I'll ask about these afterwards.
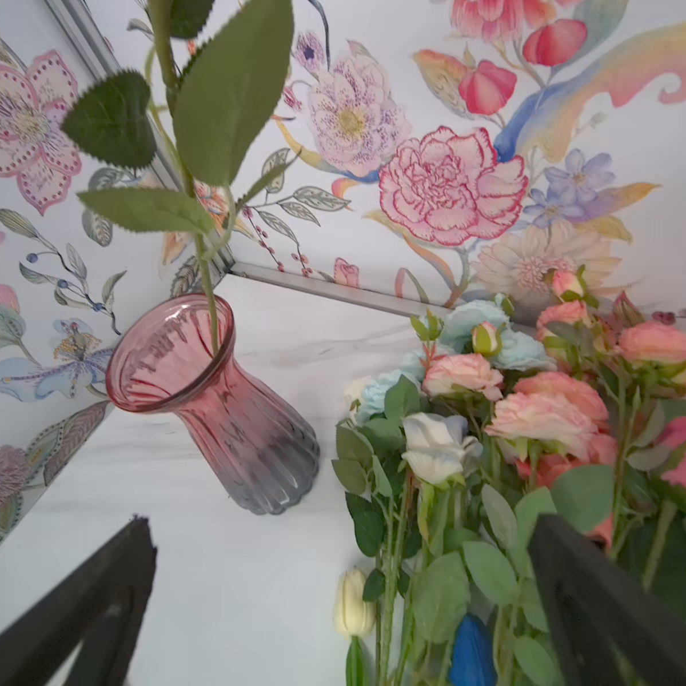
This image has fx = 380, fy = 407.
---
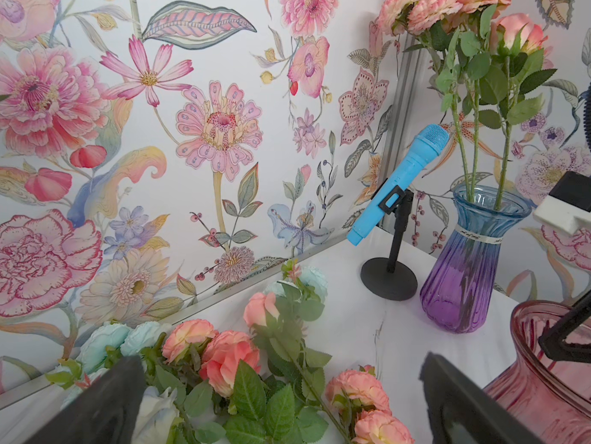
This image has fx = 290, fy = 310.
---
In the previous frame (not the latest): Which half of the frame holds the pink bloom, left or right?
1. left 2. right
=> 2
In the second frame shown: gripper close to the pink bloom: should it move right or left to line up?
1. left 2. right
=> 1
